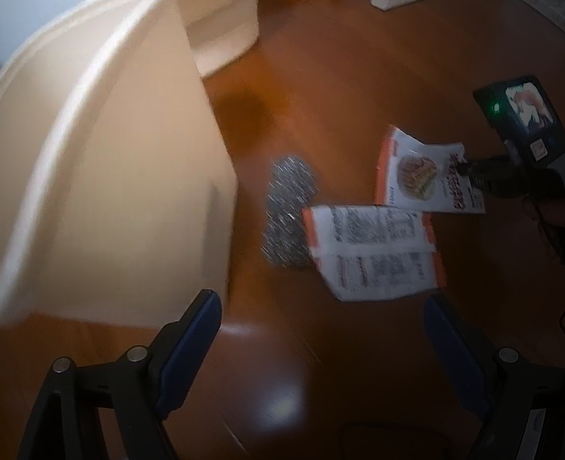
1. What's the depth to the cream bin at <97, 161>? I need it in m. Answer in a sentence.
From the lens, the cream bin at <97, 161> is about 0.107 m away.
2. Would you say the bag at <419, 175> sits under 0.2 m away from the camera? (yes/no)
No.
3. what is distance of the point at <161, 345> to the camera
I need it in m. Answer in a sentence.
The point at <161, 345> has a depth from the camera of 0.081 m.
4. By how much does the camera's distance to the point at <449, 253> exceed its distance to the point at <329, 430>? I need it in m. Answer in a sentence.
Compared with the point at <329, 430>, the point at <449, 253> is farther from the lens by 0.050 m.
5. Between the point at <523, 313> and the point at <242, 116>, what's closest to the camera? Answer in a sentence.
Looking at the point at <523, 313> and the point at <242, 116>, the camera sits closer to the point at <523, 313>.
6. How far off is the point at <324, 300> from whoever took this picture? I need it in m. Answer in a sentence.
The range from the camera to the point at <324, 300> is 0.298 m.
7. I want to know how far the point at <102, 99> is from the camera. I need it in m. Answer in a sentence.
The z-distance from the camera to the point at <102, 99> is 0.098 m.
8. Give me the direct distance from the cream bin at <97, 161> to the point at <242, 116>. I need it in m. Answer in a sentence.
The straight-line distance between the cream bin at <97, 161> and the point at <242, 116> is 0.337 m.
